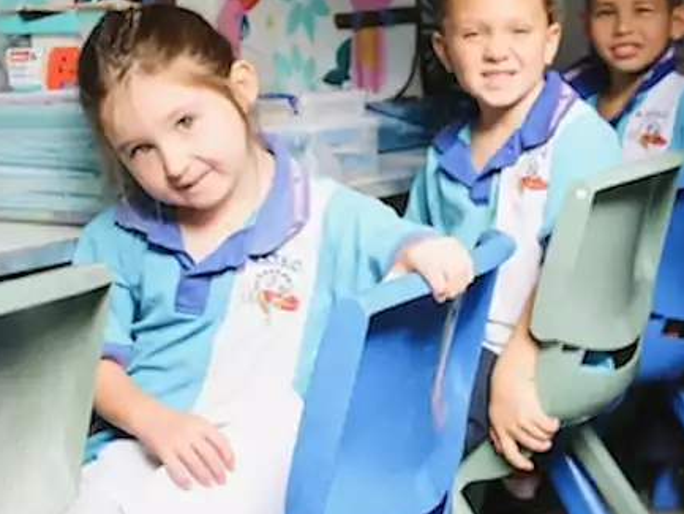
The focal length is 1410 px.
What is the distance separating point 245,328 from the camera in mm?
1623

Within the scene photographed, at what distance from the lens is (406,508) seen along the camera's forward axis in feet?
4.27

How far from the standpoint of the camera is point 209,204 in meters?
1.64

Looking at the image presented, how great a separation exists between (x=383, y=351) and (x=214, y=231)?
483mm

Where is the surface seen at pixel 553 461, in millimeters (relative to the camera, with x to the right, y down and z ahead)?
(302, 289, 2006)

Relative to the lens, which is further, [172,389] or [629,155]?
[629,155]

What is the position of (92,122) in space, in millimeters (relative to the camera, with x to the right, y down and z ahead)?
(-297, -162, 1698)

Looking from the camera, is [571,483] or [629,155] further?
[629,155]

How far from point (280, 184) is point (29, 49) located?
0.49 meters

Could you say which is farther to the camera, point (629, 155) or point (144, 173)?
point (629, 155)

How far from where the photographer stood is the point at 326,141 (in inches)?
85.1

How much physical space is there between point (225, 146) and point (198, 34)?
0.46 ft

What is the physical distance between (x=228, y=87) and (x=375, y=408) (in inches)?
20.8

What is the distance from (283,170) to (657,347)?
770 mm

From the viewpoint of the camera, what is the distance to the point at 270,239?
1.62m

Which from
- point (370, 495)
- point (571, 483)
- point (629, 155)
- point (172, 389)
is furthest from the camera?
point (629, 155)

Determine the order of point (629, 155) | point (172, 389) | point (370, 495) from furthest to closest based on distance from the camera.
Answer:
point (629, 155) > point (172, 389) > point (370, 495)

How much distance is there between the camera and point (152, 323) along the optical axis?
1.64 metres

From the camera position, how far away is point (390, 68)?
3.18 meters

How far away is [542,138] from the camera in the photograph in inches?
82.6

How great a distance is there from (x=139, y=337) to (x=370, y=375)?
494mm

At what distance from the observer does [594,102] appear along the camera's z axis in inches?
108

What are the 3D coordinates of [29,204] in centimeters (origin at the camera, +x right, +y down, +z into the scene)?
(-39, -7, 182)
